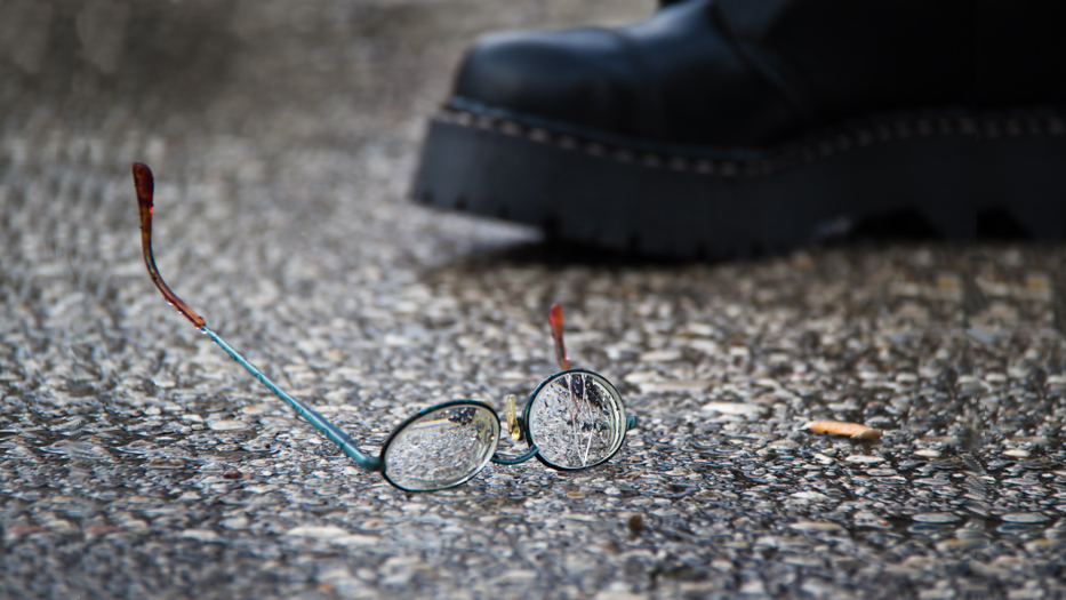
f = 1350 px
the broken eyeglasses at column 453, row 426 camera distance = 46.6 cm
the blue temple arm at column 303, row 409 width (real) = 0.4 cm
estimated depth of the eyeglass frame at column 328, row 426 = 46.2 cm
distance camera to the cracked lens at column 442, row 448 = 46.8 cm
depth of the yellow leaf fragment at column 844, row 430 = 55.1 cm
